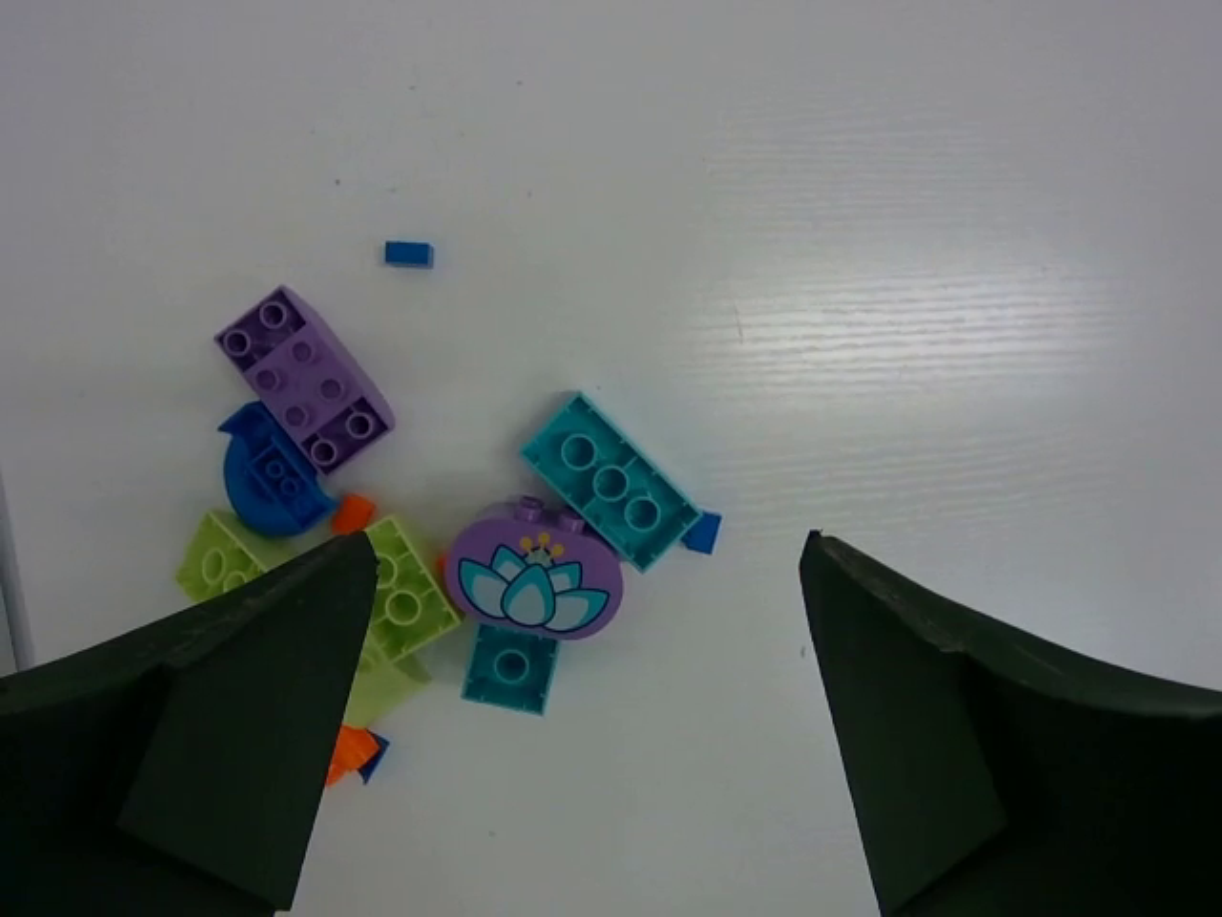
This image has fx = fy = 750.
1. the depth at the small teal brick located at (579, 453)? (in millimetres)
270mm.
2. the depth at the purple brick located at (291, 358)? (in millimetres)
258mm.
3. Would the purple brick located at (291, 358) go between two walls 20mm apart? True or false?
False.
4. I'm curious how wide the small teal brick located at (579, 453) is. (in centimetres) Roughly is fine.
3cm.
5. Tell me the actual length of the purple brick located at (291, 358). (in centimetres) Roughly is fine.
6cm.
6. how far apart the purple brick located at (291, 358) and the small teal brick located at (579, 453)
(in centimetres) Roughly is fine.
11cm.
